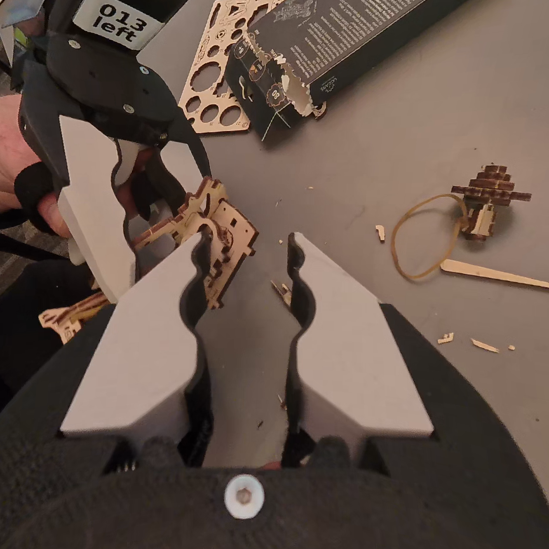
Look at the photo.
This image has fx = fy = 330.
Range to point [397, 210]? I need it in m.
0.217 m

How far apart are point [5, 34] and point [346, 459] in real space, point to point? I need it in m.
0.846 m

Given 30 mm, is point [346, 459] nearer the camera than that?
No

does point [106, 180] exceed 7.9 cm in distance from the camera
Yes

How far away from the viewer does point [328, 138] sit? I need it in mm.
249 mm

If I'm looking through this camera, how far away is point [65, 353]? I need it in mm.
74 mm

